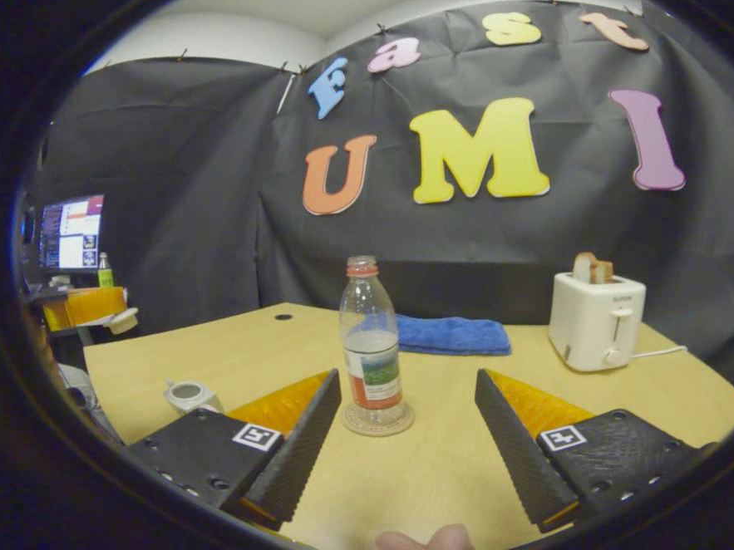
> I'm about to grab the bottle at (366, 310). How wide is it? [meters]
about 0.054 meters
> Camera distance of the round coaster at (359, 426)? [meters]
about 0.263 meters
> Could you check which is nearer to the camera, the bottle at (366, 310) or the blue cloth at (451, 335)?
the bottle
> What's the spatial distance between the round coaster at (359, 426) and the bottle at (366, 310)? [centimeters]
about 15.9 centimeters
